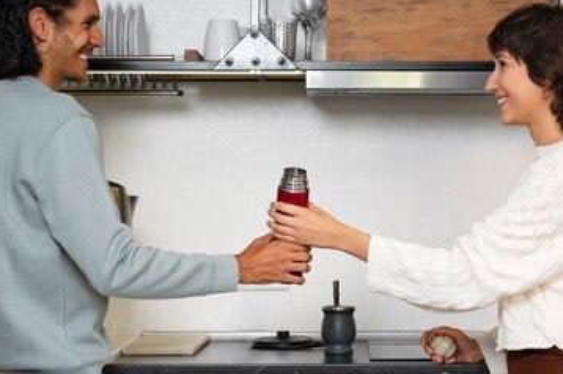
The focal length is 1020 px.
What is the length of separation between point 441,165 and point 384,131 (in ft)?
0.66

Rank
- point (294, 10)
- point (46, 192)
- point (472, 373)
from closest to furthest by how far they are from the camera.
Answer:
point (46, 192) → point (472, 373) → point (294, 10)

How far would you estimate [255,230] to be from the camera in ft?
10.1

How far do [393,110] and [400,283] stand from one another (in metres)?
1.10

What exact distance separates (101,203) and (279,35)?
3.33 feet

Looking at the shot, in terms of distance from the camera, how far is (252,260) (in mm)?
2239

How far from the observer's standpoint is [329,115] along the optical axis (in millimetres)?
3095

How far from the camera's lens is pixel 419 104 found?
3.08 meters

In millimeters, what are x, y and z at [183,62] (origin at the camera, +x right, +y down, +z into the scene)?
(-259, -330, 2745)

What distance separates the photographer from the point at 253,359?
2548mm

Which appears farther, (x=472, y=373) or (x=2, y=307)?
(x=472, y=373)

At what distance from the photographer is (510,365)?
214 centimetres

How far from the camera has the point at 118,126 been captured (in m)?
3.11

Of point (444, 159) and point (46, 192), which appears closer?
point (46, 192)

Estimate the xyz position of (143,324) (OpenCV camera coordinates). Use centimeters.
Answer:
(-41, 41, 307)

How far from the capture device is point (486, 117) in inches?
121

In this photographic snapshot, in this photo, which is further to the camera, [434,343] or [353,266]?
[353,266]

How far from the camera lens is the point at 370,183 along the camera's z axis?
10.1ft

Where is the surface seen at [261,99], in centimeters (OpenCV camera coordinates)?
(-6, -26, 310)

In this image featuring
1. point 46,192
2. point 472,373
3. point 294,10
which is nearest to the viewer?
point 46,192

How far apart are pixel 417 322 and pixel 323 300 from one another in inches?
11.5

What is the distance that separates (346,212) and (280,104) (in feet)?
1.26

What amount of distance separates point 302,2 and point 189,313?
98cm
